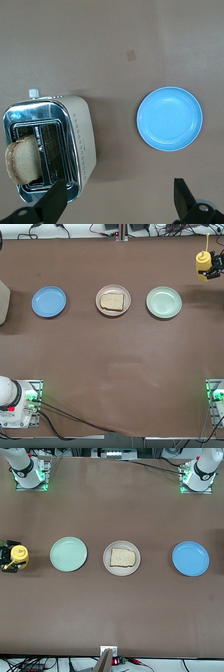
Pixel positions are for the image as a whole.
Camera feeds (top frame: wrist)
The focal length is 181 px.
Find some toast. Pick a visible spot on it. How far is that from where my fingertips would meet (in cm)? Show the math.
Where the fingertips would meet: pixel (121, 182), depth ≈ 16.4 cm
Toast: pixel (23, 158), depth ≈ 38.0 cm
Ahead = object depth - fingertip depth = 38.0 - 16.4 = 21.6 cm
Right of the fingertips ≈ -22.2 cm
Down from the fingertips ≈ 3.2 cm
Total distance = sqrt(ahead^2 + right^2 + down^2) = sqrt(21.6^2 + (-22.2)^2 + 3.2^2) = 31.1 cm
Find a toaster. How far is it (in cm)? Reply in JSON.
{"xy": [77, 144], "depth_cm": 41.3}
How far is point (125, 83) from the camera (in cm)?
55.7
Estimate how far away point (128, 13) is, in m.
0.528
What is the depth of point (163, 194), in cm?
60.8
